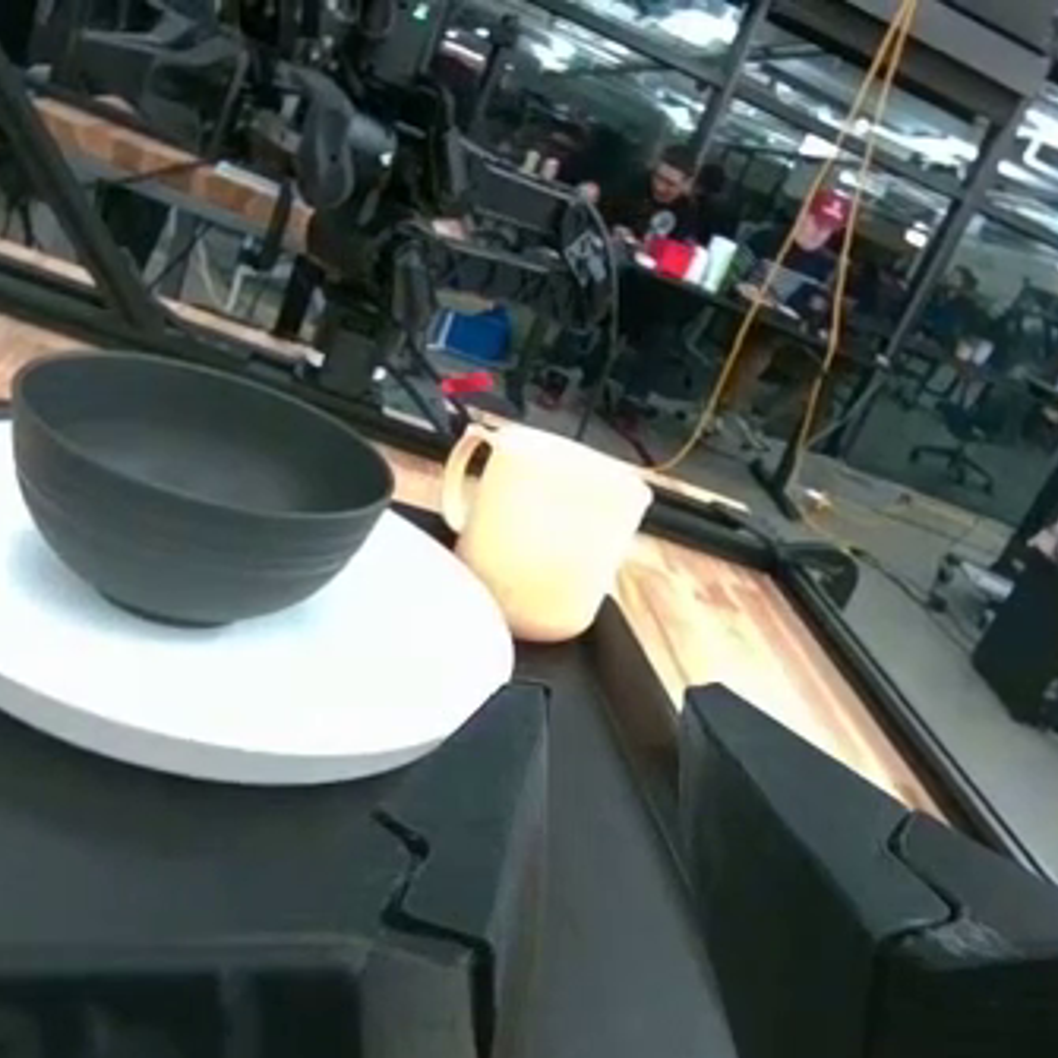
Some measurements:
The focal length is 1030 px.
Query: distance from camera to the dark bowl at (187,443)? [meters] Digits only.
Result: 0.454
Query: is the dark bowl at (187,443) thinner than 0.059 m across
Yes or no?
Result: No.
